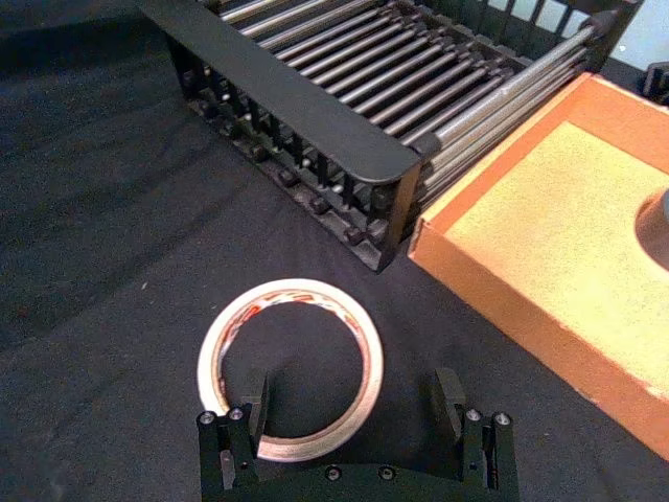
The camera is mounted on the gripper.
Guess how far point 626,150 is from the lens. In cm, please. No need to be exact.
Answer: 31 cm
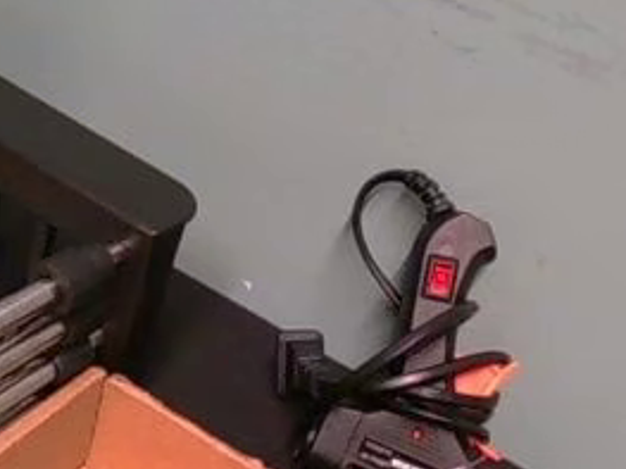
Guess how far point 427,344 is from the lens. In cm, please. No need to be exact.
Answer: 31 cm
